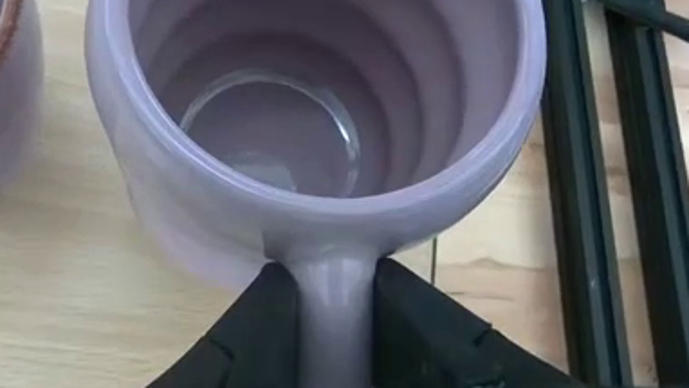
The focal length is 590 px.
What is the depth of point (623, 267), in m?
0.319
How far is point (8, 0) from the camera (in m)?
0.122
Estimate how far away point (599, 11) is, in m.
0.366
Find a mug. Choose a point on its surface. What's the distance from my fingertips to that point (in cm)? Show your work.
Where the fingertips would meet: pixel (320, 282), depth ≈ 10.9 cm
Mug: pixel (316, 27), depth ≈ 16.0 cm
Forward = object depth − fingertip depth = 16.0 − 10.9 = 5.1 cm
Right of the fingertips ≈ 0.4 cm
Down from the fingertips ≈ -6.0 cm
Total distance = √(forward² + right² + down²) = √(5.1² + 0.4² + (-6.0)²) = 7.9 cm
